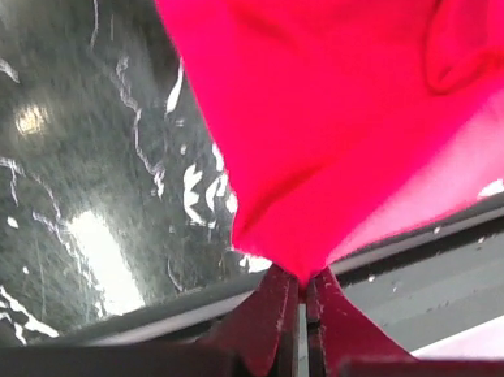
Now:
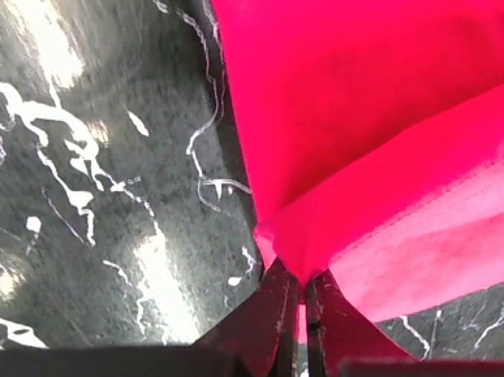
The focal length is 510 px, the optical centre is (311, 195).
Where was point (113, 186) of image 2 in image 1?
out of view
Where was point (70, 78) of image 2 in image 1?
out of view
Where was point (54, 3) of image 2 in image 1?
out of view
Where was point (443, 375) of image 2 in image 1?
on the gripper
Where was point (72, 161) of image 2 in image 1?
out of view
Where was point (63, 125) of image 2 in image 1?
out of view
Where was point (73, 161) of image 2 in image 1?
out of view
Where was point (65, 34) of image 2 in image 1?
out of view
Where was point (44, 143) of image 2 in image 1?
out of view
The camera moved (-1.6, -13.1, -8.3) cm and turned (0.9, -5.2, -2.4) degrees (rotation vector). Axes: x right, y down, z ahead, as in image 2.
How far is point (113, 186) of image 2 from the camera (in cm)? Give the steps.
Match in image 1: out of view, so can't triangulate
Depth ≈ 19.1 cm
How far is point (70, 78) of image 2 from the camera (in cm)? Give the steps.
Match in image 1: out of view, so can't triangulate
Depth ≈ 16.1 cm
